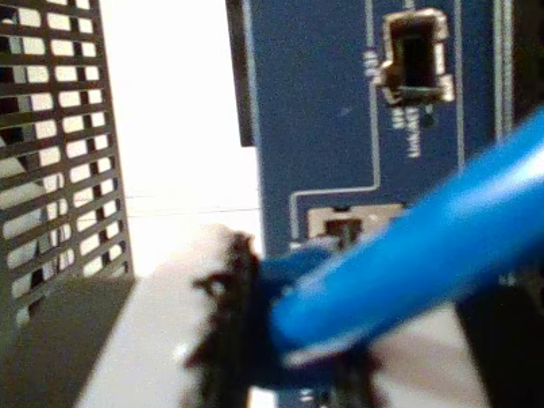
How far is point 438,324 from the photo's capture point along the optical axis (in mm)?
82

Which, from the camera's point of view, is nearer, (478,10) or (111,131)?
(478,10)

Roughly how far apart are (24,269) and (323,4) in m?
0.287

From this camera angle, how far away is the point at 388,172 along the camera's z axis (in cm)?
15.0

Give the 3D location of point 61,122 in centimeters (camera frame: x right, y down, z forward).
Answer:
(-11.4, -4.4, 45.7)

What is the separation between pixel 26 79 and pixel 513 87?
1.071 feet

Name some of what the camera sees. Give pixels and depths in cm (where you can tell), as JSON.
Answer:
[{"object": "bright-blue cable", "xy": [509, 197]}, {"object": "blue panel", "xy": [320, 89], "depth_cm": 14.9}]

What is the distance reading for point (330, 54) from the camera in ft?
0.486

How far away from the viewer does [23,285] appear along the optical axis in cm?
39.5

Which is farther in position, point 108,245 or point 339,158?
point 108,245

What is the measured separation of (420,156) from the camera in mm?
149

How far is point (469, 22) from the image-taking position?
0.144m

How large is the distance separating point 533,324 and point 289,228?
0.251 ft

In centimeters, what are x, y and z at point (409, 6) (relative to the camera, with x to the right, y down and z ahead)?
(2.4, -3.5, 14.5)

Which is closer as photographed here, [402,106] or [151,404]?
[151,404]

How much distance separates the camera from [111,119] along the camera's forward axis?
1.769 ft

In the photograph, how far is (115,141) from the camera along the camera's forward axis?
542 millimetres

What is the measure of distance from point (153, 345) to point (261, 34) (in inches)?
3.30
